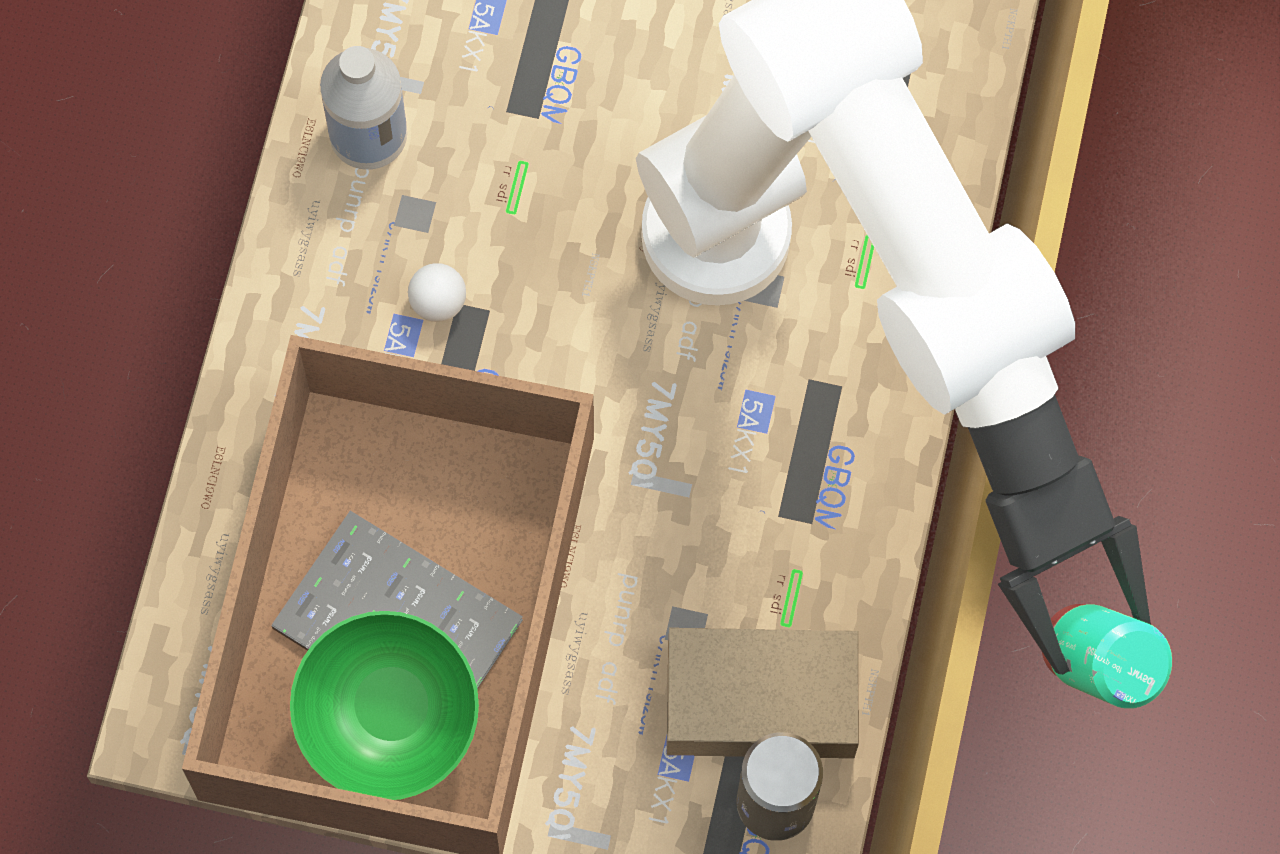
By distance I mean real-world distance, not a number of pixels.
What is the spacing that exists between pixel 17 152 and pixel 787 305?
109.9cm

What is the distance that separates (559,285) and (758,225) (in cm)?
18.8

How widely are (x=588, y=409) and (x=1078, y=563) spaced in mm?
915

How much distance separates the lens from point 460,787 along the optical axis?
295.8cm

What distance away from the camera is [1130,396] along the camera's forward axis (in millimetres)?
3747

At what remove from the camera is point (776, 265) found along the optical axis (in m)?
3.077

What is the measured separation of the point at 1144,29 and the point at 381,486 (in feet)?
4.092

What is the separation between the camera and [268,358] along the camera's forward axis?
10.102 ft

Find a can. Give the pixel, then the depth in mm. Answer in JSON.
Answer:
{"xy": [779, 786], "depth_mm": 2839}

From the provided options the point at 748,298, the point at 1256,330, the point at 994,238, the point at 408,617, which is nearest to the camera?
the point at 994,238

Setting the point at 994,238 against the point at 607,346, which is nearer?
the point at 994,238

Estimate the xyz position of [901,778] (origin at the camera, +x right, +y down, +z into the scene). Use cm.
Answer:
(23.2, 31.2, 312.4)

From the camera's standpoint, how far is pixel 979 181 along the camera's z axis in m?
3.138

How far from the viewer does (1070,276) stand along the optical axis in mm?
3790

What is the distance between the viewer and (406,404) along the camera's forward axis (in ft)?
9.986

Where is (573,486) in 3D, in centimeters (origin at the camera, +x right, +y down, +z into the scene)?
(-5.5, 4.9, 292.1)

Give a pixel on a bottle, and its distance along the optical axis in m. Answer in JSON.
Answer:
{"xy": [364, 108], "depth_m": 3.026}

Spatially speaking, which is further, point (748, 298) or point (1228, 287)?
point (1228, 287)

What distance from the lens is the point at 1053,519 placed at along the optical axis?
261.1cm
